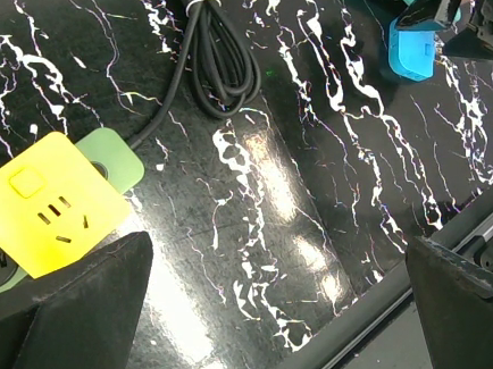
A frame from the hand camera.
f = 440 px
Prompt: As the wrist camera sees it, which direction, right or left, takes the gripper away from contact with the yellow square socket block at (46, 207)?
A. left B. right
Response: B. right

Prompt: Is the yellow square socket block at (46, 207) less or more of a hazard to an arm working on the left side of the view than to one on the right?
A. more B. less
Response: A. more

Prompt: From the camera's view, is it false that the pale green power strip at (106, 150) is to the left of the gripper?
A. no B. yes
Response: A. no

